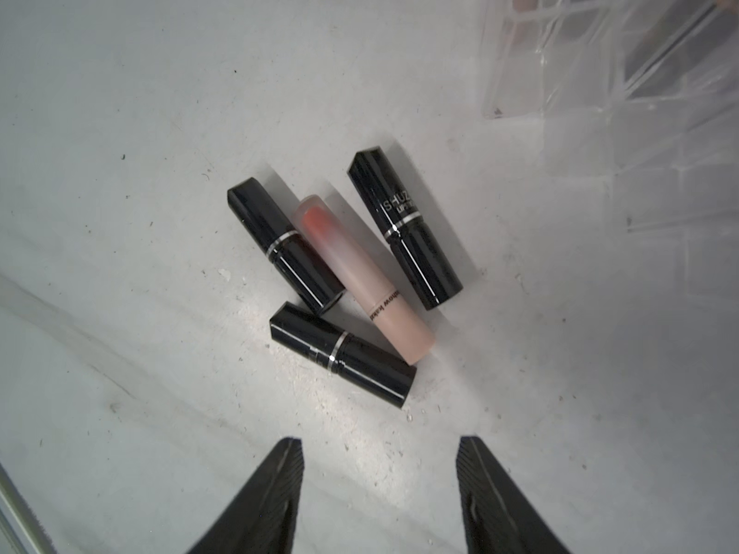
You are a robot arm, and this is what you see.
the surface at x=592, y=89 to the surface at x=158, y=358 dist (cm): 27.0
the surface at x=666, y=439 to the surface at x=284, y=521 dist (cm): 16.4
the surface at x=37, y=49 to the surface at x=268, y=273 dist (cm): 21.7
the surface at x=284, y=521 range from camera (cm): 8.0
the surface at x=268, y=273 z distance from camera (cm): 17.8
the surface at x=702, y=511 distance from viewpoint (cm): 13.2
